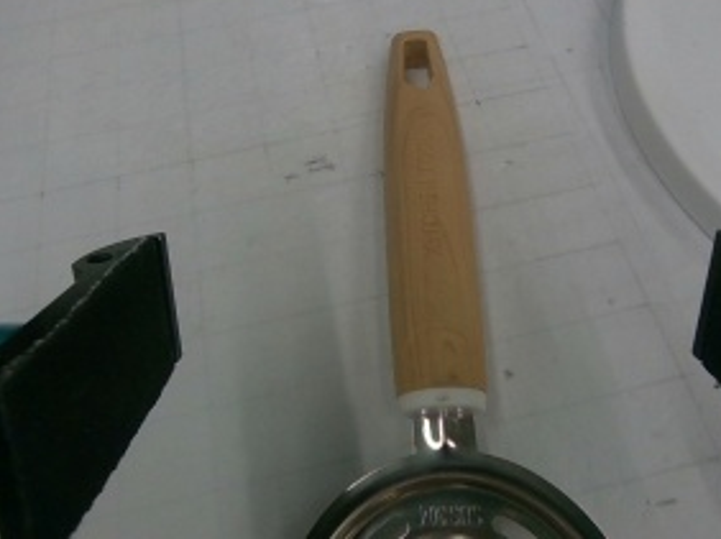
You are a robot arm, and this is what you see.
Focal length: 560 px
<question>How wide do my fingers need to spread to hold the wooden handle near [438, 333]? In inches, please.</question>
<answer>0.9 in</answer>
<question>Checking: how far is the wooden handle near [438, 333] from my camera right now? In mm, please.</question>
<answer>128 mm</answer>
